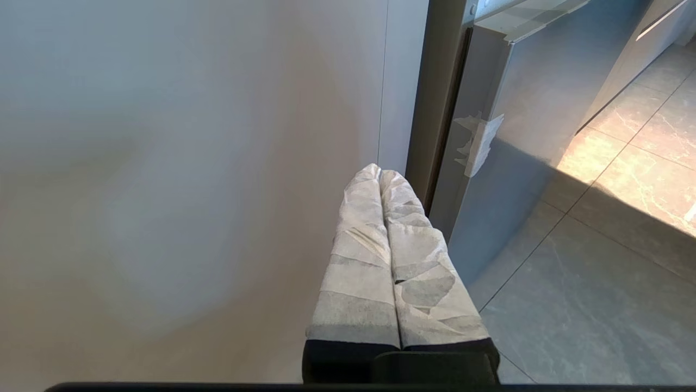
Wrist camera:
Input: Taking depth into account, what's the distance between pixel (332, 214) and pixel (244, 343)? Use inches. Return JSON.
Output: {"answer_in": 8.4}
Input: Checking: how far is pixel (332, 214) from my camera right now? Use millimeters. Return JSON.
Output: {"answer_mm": 463}
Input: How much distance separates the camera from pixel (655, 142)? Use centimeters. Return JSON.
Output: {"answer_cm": 148.1}
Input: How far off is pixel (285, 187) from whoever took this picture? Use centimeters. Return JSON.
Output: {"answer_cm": 36.8}
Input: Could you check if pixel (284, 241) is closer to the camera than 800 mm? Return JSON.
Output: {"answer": true}
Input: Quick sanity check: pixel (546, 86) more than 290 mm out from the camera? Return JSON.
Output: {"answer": true}
